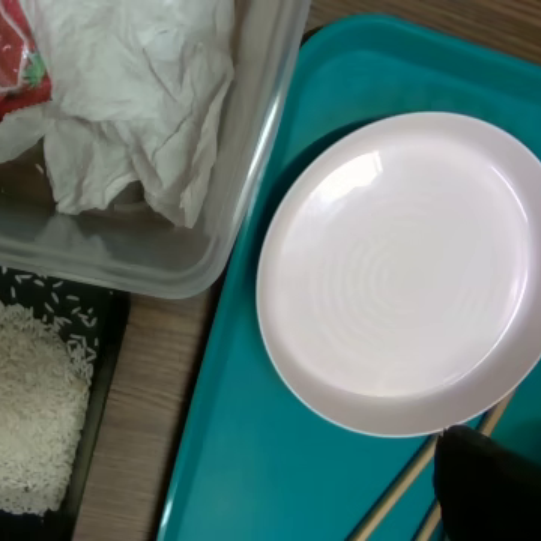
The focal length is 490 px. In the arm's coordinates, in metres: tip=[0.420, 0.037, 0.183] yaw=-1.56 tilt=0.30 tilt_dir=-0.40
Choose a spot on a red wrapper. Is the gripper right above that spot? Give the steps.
Red wrapper: at (11, 83)
Going straight down, the gripper lands at: (162, 272)
Error right in the picture ≈ -0.069 m
Error up in the picture ≈ 0.095 m
Picture right, in the arm's axes = (cos(yaw), sin(yaw)) = (cos(-1.56), sin(-1.56)) = (0.011, -1.000)
Picture up, in the arm's axes = (-sin(yaw), cos(yaw)) = (1.000, 0.011)
Move = error right · picture right + error up · picture up = -0.069 · (0.011, -1.000) + 0.095 · (1.000, 0.011) = (0.094, 0.070) m
New position = tip + move = (0.420, 0.037) + (0.094, 0.070) = (0.514, 0.107) m
Distance to move = √(0.094² + 0.070²) = 0.117 m
Lined up (within 0.02 m)? 0.117 ≥ 0.02, so no
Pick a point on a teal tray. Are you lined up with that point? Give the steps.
Teal tray: at (281, 478)
Going straight down, the gripper lands at: (162, 272)
Error right in the picture ≈ 0.075 m
Error up in the picture ≈ -0.136 m
Picture right, in the arm's axes = (cos(yaw), sin(yaw)) = (cos(-1.56), sin(-1.56)) = (0.011, -1.000)
Picture up, in the arm's axes = (-sin(yaw), cos(yaw)) = (1.000, 0.011)
Move = error right · picture right + error up · picture up = 0.075 · (0.011, -1.000) + (-0.136) · (1.000, 0.011) = (-0.135, -0.076) m
New position = tip + move = (0.420, 0.037) + (-0.135, -0.076) = (0.285, -0.039) m
Distance to move = √((-0.135)² + (-0.076)²) = 0.155 m
Lined up (within 0.02 m)? 0.155 ≥ 0.02, so no
